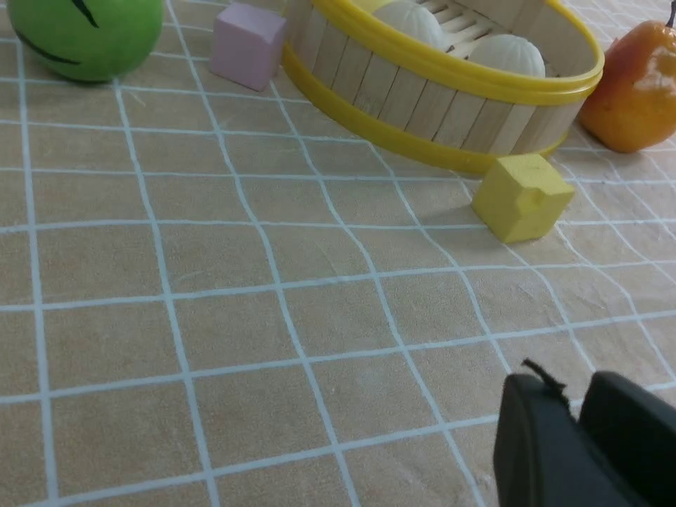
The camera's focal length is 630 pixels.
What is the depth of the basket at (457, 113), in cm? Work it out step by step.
Actual span ≈ 18.2 cm
Edges: (297, 86), (594, 86)
Apparent span = 594 − 297 = 297 px
Distance from the camera = focal length × actual span ÷ apparent span = 630 × 18.2 ÷ 297 = 38.6 cm
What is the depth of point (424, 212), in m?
0.352
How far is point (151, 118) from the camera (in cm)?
33.7
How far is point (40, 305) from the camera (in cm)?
23.8
